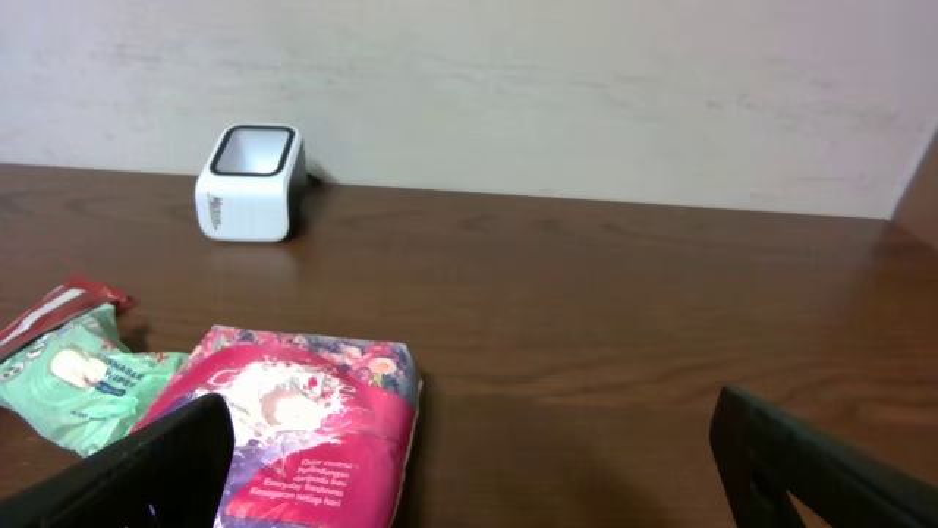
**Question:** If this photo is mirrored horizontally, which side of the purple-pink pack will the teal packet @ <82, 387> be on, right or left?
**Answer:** Right

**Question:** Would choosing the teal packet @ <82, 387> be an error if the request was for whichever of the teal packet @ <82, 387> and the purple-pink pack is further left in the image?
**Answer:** No

